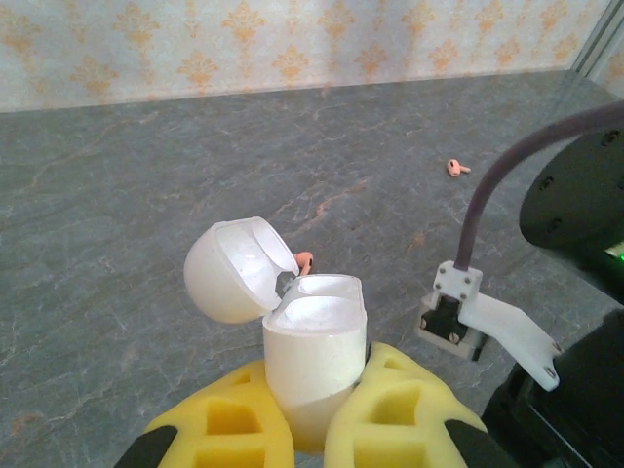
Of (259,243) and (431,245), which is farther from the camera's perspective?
(431,245)

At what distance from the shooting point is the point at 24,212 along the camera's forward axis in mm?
399

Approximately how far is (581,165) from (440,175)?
361 millimetres

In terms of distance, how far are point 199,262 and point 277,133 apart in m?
0.477

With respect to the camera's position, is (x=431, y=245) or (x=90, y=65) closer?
(x=431, y=245)

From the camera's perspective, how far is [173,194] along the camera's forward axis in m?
0.435

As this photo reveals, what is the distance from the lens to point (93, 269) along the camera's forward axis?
1.177 ft

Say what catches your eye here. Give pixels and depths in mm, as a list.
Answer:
- white pebble-shaped charging case [317, 341]: 69 mm

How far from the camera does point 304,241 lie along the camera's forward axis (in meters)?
0.405

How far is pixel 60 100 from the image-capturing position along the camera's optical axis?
0.536m

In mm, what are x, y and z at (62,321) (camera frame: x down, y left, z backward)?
(73, 207, -322)

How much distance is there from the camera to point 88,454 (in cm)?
25.9

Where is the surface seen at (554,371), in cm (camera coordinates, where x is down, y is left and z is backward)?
(6.7, -12.1, -18.5)

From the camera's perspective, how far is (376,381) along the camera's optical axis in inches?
2.83

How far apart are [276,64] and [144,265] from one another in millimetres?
391

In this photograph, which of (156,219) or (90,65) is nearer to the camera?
(156,219)

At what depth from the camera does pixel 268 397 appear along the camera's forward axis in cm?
7.1

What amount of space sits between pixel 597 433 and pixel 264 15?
580 mm
